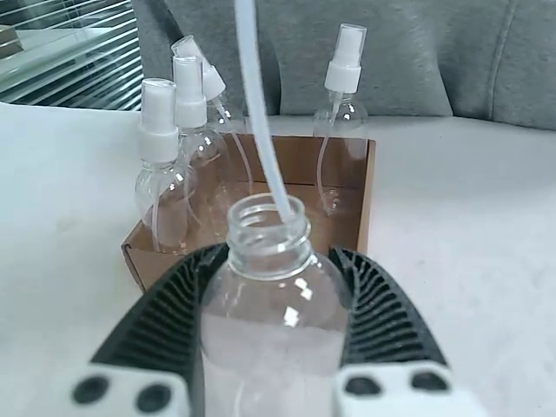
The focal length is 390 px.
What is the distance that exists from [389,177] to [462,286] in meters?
0.140

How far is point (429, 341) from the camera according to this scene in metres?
0.086

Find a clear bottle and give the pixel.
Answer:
(269,334)

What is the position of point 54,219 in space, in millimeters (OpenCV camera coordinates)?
(-218, 10, 373)

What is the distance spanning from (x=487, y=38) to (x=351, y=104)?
13.3 cm

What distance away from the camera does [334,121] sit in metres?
0.291

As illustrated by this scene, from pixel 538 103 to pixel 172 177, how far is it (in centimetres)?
32.8

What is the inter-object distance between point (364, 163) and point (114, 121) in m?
0.383

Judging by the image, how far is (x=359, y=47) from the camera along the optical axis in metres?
0.256

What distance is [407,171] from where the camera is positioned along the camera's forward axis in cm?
38.7

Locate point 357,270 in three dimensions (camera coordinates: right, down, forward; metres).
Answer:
(0.021, 0.018, 0.114)

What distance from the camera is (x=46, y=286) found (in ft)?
0.996

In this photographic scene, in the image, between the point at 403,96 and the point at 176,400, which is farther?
the point at 403,96

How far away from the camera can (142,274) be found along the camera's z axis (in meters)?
0.254

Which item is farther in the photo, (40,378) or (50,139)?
(50,139)

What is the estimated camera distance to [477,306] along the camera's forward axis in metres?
0.259

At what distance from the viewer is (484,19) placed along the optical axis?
0.299 m

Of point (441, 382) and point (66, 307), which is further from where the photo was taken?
point (66, 307)
